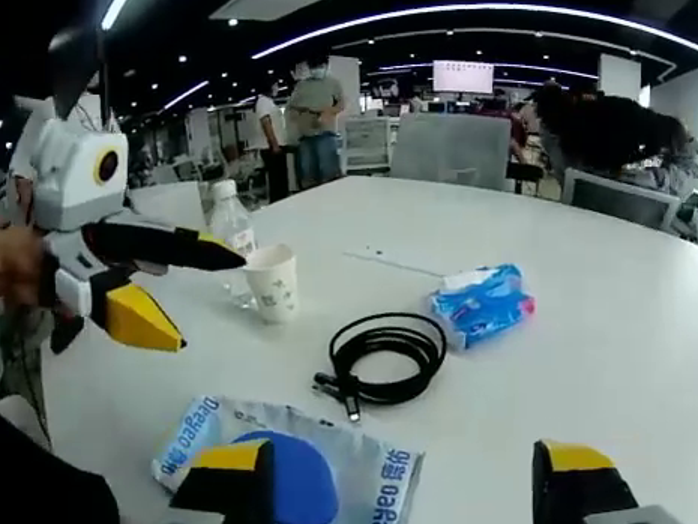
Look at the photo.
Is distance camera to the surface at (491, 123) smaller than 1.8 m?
Yep
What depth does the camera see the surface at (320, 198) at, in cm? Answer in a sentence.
The depth of the surface at (320, 198) is 99.6 cm.
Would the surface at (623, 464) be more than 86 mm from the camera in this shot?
Yep
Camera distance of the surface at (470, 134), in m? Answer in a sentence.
The depth of the surface at (470, 134) is 1.118 m.
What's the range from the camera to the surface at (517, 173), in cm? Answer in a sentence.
The camera is separated from the surface at (517, 173) by 232.2 cm.
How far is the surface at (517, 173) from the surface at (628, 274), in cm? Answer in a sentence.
The 3D distance between the surface at (517, 173) and the surface at (628, 274) comes to 221.2 cm.
